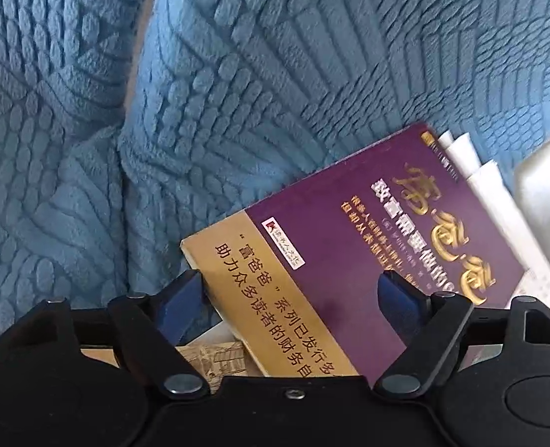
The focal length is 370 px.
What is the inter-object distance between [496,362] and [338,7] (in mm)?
134

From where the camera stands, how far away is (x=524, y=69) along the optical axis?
197mm

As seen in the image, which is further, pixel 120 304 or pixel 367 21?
pixel 367 21

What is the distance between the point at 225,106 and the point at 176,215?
57 millimetres

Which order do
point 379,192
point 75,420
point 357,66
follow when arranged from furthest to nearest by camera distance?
point 379,192
point 357,66
point 75,420

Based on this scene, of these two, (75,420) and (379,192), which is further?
(379,192)

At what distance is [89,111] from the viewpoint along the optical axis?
0.153 m

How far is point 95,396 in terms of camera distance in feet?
0.183

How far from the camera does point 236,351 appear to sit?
0.157 metres

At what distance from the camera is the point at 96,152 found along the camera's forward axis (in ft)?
0.531

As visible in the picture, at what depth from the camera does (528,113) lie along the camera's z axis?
0.823ft

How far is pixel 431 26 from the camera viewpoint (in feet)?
0.497

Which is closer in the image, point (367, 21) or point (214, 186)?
point (367, 21)

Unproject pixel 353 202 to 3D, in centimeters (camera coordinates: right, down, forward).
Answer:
(4.4, -1.1, 20.5)

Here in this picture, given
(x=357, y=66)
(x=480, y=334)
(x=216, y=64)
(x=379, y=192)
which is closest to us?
(x=480, y=334)

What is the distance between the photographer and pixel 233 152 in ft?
0.610

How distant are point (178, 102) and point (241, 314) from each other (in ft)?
0.312

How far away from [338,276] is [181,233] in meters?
0.080

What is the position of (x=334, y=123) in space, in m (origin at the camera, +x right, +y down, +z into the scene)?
(0.034, -0.057, 0.203)

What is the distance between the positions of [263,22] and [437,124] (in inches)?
6.95

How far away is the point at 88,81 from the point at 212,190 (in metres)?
0.081

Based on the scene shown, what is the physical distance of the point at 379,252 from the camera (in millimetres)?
200

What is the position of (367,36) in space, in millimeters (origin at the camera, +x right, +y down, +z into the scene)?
(41, -84, 148)
